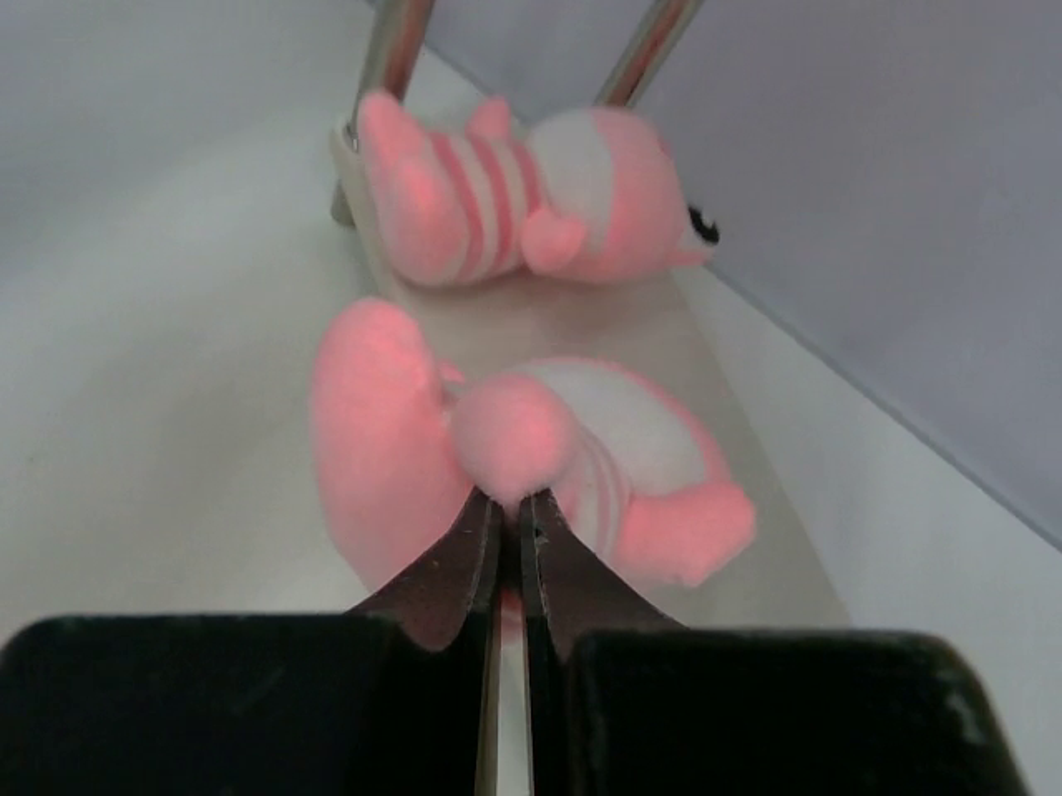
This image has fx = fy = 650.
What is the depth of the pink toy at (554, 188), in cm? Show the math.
Physical span ≈ 16.1 cm
Edge pixels: (370, 188), (681, 188)
Apparent span = 681 - 370 = 311 px
Distance from the camera = focal length · physical span / apparent span = 650 · 16.1 / 311 = 33.6 cm
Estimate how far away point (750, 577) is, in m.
0.353
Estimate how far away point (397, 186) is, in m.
0.291
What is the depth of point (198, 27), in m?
0.455
